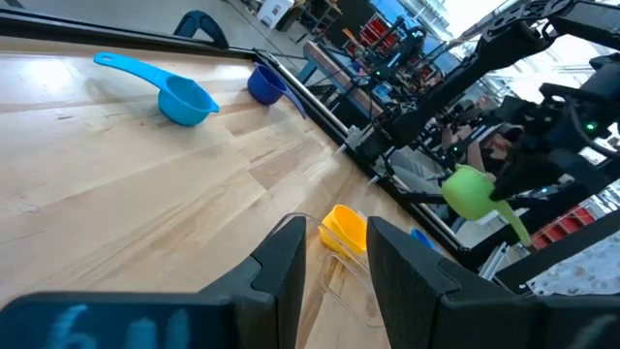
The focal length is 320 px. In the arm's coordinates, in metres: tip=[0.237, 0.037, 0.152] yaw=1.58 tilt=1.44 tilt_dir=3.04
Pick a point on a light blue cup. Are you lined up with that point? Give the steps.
Light blue cup: pixel (186, 102)
Going straight down, the gripper lands: below the picture
Offset right in the picture ≈ -0.100 m
Offset up in the picture ≈ 0.276 m
Picture right, in the arm's axes = (cos(yaw), sin(yaw)) = (cos(1.58), sin(1.58)) = (-0.009, 1.000)
Picture up, in the arm's axes = (-sin(yaw), cos(yaw)) = (-1.000, -0.009)
Move = offset right × picture right + offset up × picture up = -0.100 × (-0.009, 1.000) + 0.276 × (-1.000, -0.009) = (-0.275, -0.102) m
Goal = tip + move = (0.237, 0.037) + (-0.275, -0.102) = (-0.038, -0.065) m
Length of the move = √((-0.275)² + (-0.102)²) = 0.293 m
Lined up (within 0.02 m)? 0.293 ≥ 0.02, so no
